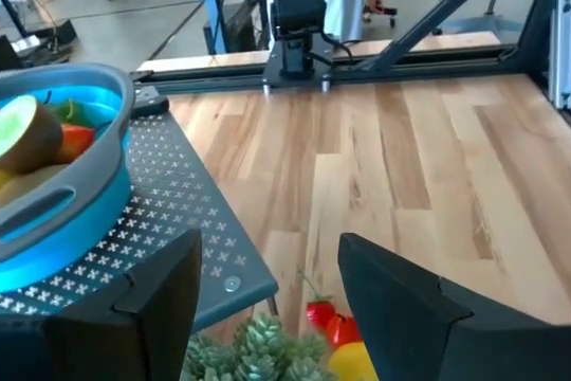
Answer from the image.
Estimate how far the yellow lemon at [349, 364] sits to the left or right of the gripper tips. A rough figure will do.
Answer:
73mm to the right
Give the vertical distance between the gripper's pointing direction and the yellow lemon at [349, 364] in the hand-mounted camera view. A rough figure will do.
Answer:
155mm down
How far forward until the jaws are level with the yellow lemon at [349, 364]? A rough figure will do.
Answer:
approximately 103mm
